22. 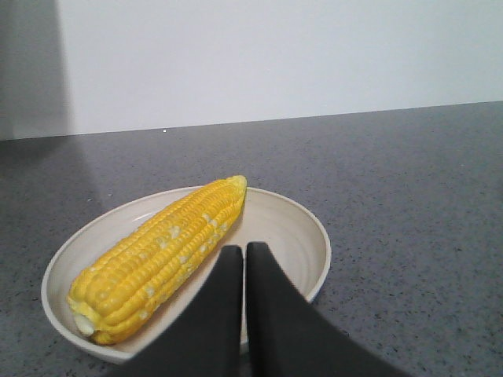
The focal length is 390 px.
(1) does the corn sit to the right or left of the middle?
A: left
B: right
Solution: A: left
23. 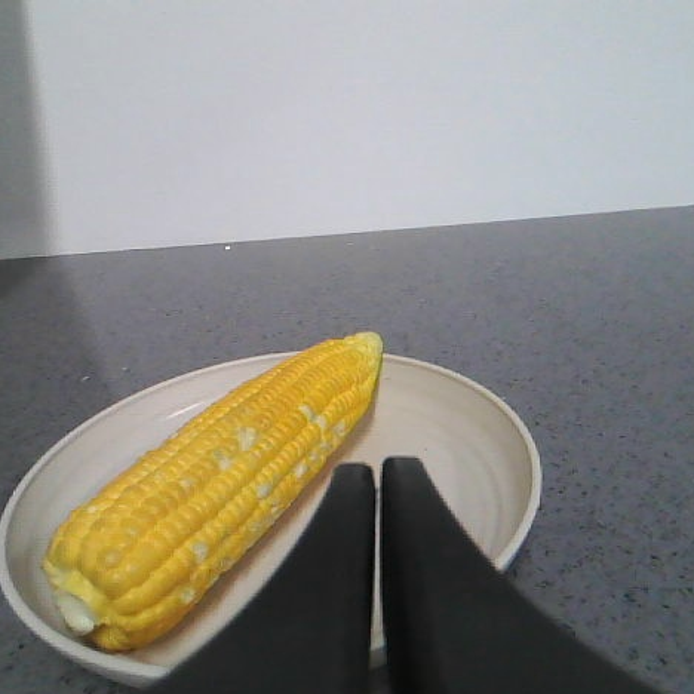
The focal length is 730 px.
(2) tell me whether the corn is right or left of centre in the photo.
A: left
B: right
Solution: A: left
